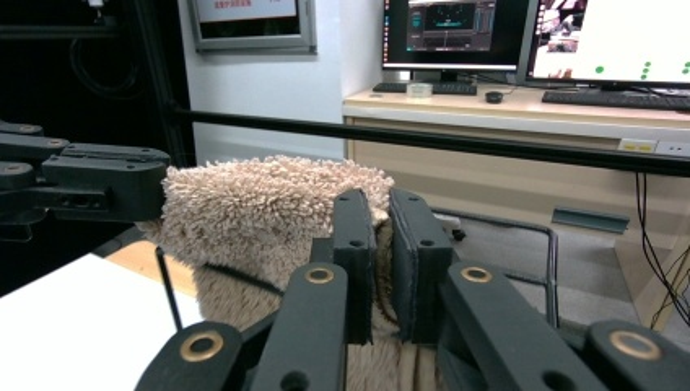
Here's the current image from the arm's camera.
What's the camera's distance to the cloth at x=262, y=214, in centimetres? Reply in plain English.
About 13 centimeters.

Has the keyboard at x=611, y=98 got more than 200 centimeters of space between it and the camera?
no

Guess how far point x=503, y=51 is from the lens. In centimetres, please. Reply in plain English.
I'd estimate 144 centimeters.

I want to know how far point x=124, y=49 is from the camera. In centimetres, please. Reply in plain English.
I'd say 142 centimeters.

Depth of point x=484, y=59 from the viewer, in centimetres? Reply in plain English.
Close to 149 centimeters.

Estimate depth: point x=212, y=254. In centimetres, please. Reply in plain English.
Depth: 15 centimeters.

How far does the camera sit from point x=246, y=140, in centimetres? Reply in plain English.
Somewhere near 168 centimeters.

